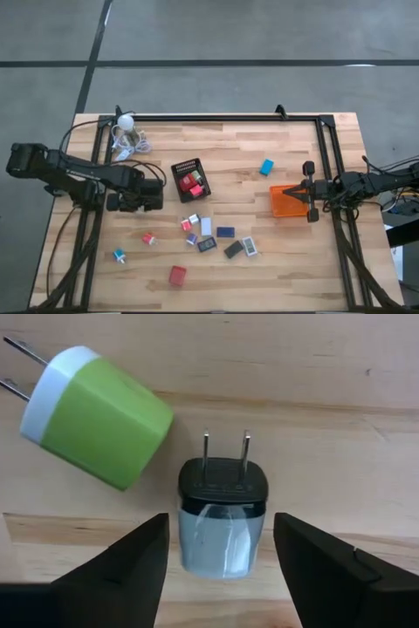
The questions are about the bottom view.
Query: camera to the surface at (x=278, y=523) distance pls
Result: The depth of the surface at (x=278, y=523) is 10.3 cm.
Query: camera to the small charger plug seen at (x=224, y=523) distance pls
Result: The depth of the small charger plug seen at (x=224, y=523) is 8.6 cm.
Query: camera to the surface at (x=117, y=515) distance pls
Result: The depth of the surface at (x=117, y=515) is 12.3 cm.
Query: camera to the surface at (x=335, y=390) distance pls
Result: The depth of the surface at (x=335, y=390) is 9.8 cm.
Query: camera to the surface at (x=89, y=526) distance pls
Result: The depth of the surface at (x=89, y=526) is 12.6 cm.
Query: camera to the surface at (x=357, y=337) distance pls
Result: The depth of the surface at (x=357, y=337) is 9.0 cm.
